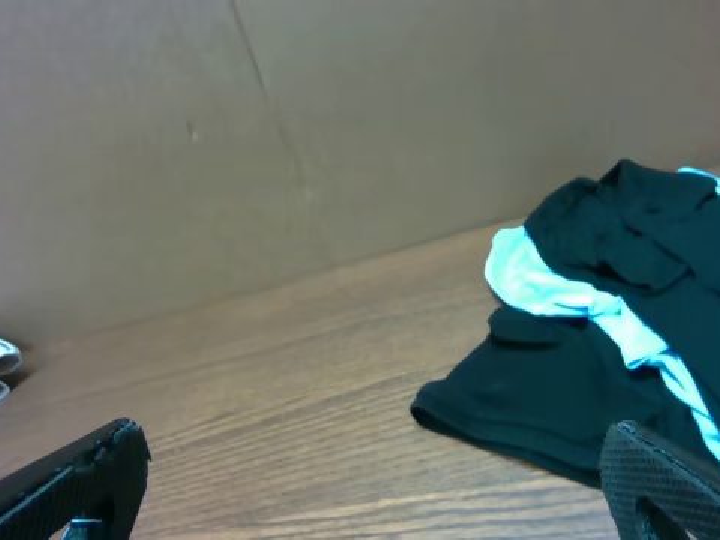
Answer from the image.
- For the log: distance between the point at (285, 38) and the point at (243, 96)? Answer in inches. Leave out the unit.
= 3.1
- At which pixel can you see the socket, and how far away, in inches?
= no socket in view
- The point at (608, 485) to the point at (546, 99), how far? Answer in inches. Leave out the unit.
= 20.9
